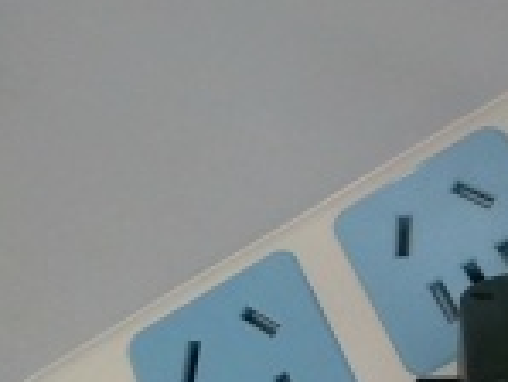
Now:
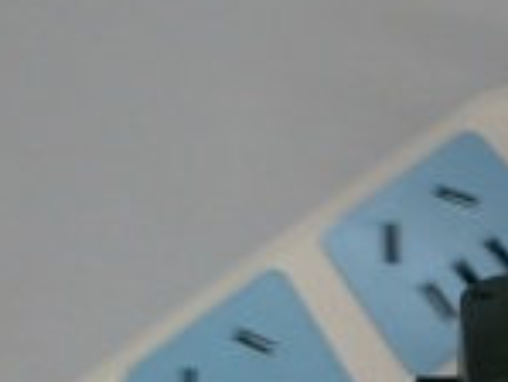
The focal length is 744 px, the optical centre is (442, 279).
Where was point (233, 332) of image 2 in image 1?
[449, 183]
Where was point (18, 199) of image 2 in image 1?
[182, 57]
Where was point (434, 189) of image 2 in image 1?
out of view
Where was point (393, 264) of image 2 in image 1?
out of view
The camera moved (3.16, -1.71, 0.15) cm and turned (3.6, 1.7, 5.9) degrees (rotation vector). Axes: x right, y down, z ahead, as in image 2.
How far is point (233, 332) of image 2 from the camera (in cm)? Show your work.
Match in image 1: (449, 183)
Lens distortion: small
Without the rotation = (449, 183) rotated by (-3.6, -1.7, -5.9) degrees = (420, 231)
Disparity in x = 420 - 233 = 187 px
Pixels from centre = 420 - 442 = -22 px
Depth = (focal length * move right - pixels from centre * move ahead) / disparity = (744 * 3.16 - (-22) * 0.15) / 187 = (2351.04 - (-3.3)) / 187 = 2354.34 / 187 = 12.6 cm
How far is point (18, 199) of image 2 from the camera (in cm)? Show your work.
Match in image 1: (182, 57)
Lens distortion: small
Without the rotation = (182, 57) rotated by (-3.6, -1.7, -5.9) degrees = (142, 133)
Disparity in x = 142 - 18 = 124 px
Pixels from centre = 142 - 442 = -300 px
Depth = (focal length * move right - pixels from centre * move ahead) / disparity = (744 * 3.16 - (-300) * 0.15) / 124 = (2351.04 - (-45)) / 124 = 2396.04 / 124 = 19.3 cm
